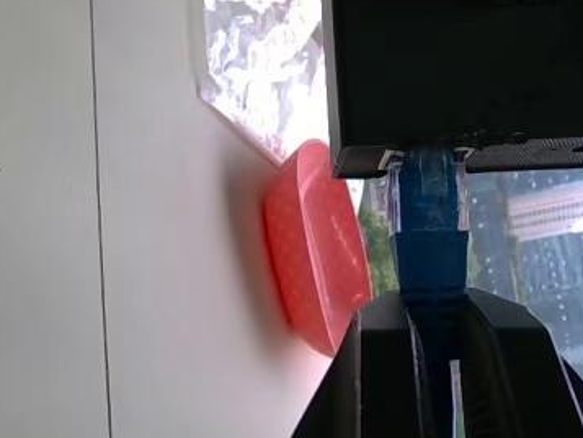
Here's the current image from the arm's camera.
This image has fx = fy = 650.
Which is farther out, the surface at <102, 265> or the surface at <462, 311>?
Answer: surface at <102, 265>
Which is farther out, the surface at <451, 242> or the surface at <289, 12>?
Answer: surface at <289, 12>
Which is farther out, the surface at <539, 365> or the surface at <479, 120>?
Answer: surface at <479, 120>
